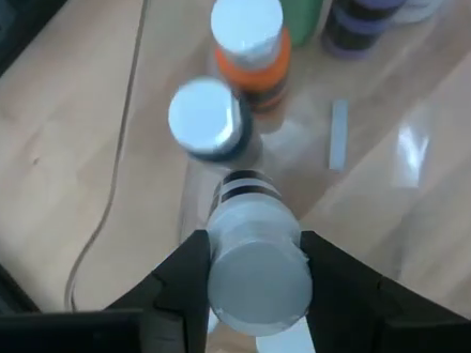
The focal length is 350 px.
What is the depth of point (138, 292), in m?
0.066
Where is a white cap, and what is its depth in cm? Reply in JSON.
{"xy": [247, 9], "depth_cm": 12.6}
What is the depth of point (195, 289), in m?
0.070
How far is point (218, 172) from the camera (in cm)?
23.1
